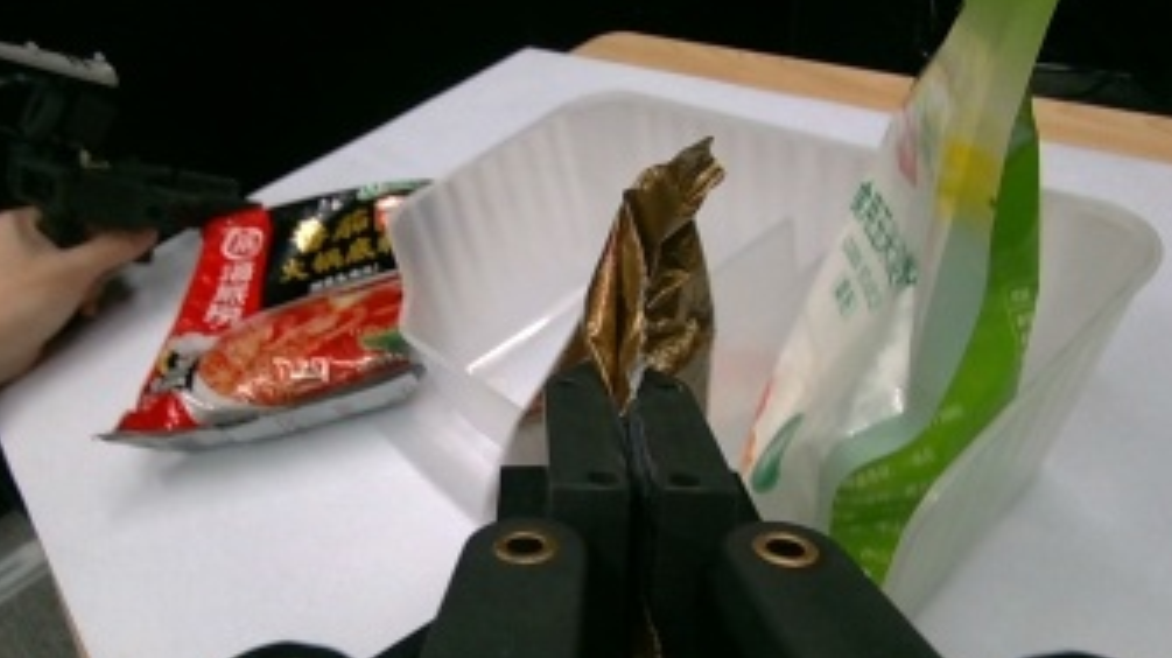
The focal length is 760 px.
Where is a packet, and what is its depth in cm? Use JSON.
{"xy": [897, 369], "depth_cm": 16.8}
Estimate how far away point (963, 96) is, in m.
0.143
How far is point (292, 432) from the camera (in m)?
0.360
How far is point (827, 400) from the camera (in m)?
0.190
